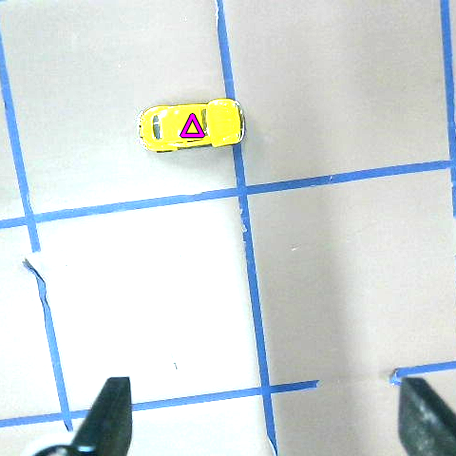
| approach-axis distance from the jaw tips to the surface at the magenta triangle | 30.7 cm |
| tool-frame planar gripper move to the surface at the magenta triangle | 5.1 cm to the left, then 13.0 cm up |
